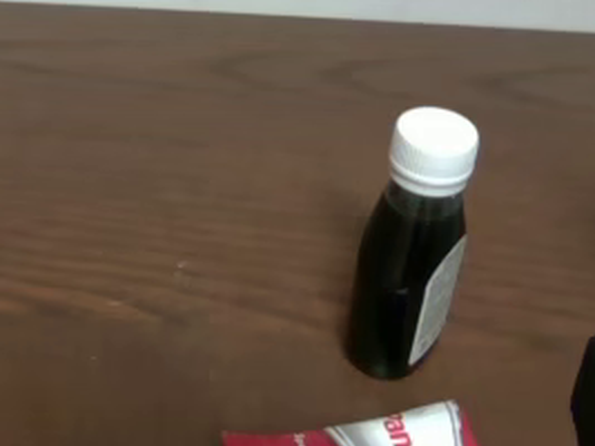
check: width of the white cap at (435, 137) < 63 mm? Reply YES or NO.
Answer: YES
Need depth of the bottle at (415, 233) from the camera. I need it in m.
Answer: Roughly 0.267 m.
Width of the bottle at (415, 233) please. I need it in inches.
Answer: 1.5 in
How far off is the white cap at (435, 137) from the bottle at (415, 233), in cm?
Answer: It comes to 3.8 cm.
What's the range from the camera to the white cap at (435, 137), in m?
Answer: I'd say 0.256 m.
